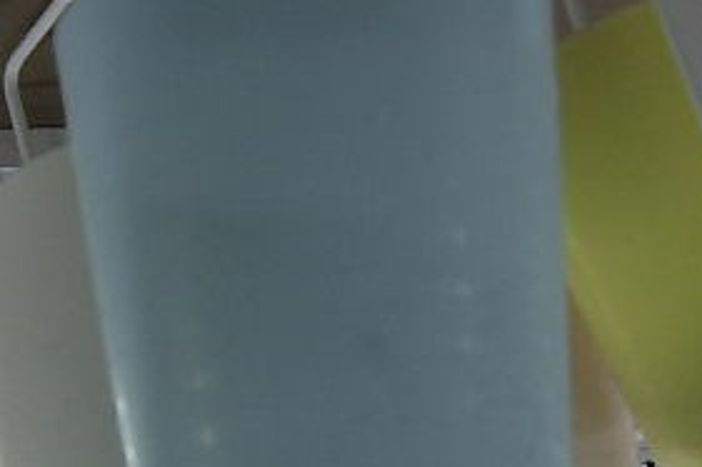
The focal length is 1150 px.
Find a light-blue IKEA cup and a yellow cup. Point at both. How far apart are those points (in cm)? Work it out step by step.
Light-blue IKEA cup: pixel (313, 116), depth ≈ 14.5 cm
Yellow cup: pixel (668, 290), depth ≈ 21.3 cm
Difference in the image plane ≈ 6.9 cm
Depth difference = 21.3 - 14.5 = 6.8 cm
Distance = √(difference in the image plane² + depth difference²) = √(6.9² + 6.8²) = 9.7 cm
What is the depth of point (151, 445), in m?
0.15
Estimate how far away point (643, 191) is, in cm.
21.5
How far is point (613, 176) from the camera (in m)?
0.22
